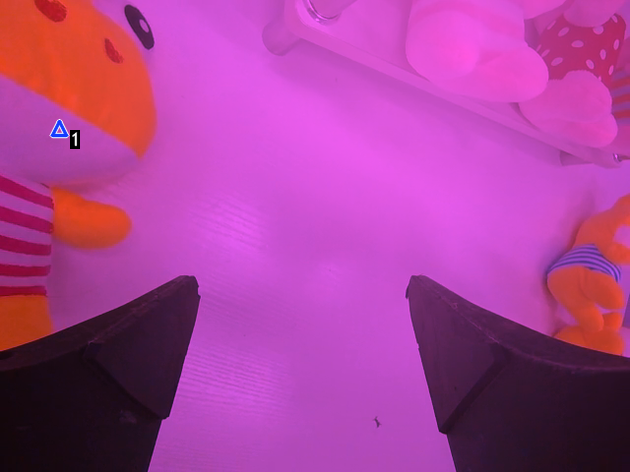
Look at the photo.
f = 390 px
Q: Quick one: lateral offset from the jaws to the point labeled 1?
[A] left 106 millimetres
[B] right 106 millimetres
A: [A]
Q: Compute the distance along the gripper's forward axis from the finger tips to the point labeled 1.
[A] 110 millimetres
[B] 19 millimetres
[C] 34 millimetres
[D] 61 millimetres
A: [D]
